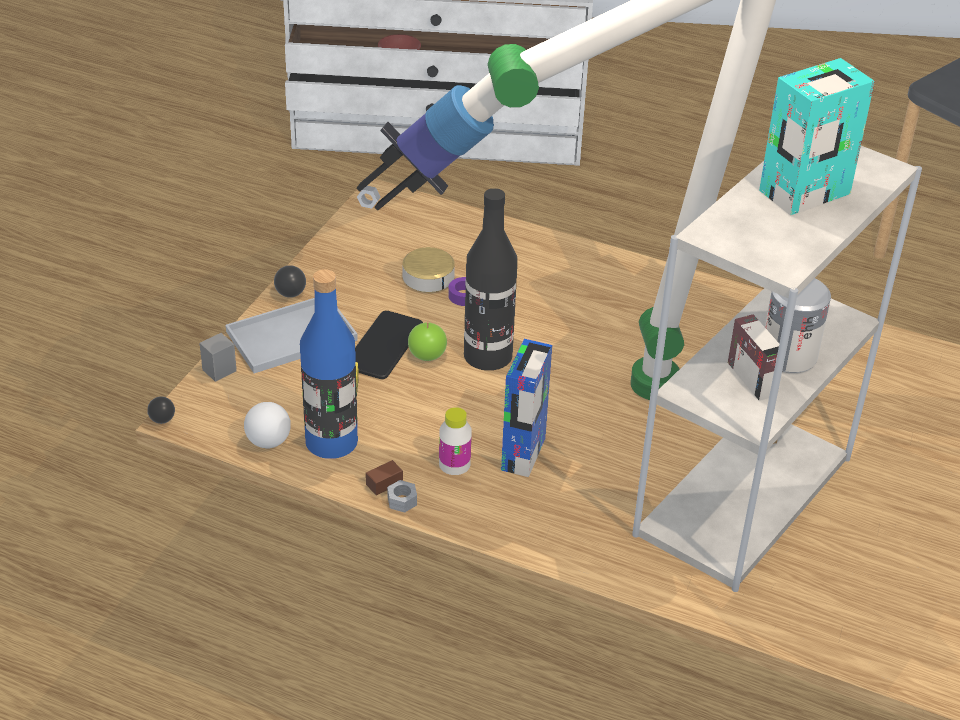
How wide should I open the fingers to get around the can near [428, 269]? Answer in m. Tell me briefly.
I'd estimate 0.08 meters.
Where along the depth axis is the nut near [402, 501], counting from the camera? Answer in m. Tell me briefly.
Depth: 2.21 meters.
how far the nut near [402, 501] from the can near [428, 269]
Answer in m. Tell me briefly.
Close to 0.51 meters.
